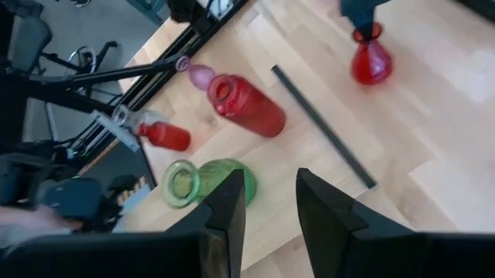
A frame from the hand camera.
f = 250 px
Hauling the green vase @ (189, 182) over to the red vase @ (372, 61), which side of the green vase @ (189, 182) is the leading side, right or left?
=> right
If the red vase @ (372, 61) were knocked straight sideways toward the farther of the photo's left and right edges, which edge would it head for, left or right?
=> left
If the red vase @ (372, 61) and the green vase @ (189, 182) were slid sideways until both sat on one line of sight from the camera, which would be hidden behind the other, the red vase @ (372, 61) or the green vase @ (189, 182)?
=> the red vase
